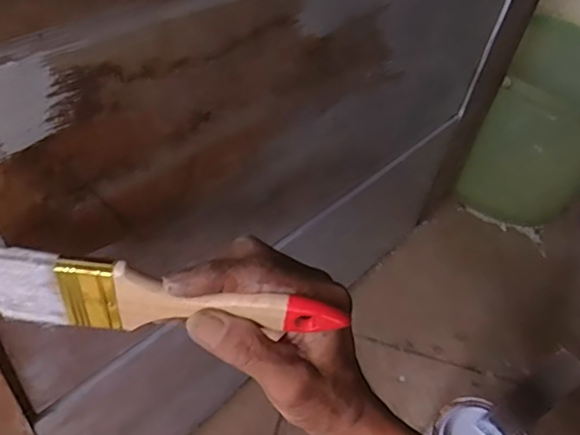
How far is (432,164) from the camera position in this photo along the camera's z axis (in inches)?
31.94

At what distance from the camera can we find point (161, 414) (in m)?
0.568

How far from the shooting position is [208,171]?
0.391 metres

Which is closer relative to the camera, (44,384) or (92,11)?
(92,11)

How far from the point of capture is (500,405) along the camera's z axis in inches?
22.35

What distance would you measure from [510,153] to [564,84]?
0.889 feet

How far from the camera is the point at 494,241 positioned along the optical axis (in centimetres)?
92.6

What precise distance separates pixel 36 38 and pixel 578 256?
36.26 inches

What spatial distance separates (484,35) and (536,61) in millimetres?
486

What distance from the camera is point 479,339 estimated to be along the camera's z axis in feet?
2.607

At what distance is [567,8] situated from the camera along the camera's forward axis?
4.059 ft

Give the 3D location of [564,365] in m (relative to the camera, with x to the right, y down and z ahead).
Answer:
(0.269, 0.145, 0.542)

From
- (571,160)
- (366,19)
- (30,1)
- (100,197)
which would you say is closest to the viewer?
(30,1)

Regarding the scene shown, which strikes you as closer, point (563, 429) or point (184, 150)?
point (184, 150)

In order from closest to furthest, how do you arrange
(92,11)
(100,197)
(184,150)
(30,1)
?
(30,1) < (92,11) < (100,197) < (184,150)

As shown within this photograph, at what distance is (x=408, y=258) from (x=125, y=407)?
1.719 feet

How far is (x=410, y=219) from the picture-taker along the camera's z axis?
0.888m

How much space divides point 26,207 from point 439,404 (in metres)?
0.584

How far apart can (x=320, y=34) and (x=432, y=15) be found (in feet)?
0.776

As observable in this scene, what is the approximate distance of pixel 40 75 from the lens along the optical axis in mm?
250

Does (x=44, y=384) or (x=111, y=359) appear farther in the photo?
(x=111, y=359)

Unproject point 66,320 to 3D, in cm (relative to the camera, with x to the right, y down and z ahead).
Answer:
(-11.6, 5.4, 29.0)

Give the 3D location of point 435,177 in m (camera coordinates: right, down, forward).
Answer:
(0.224, -0.062, 0.852)
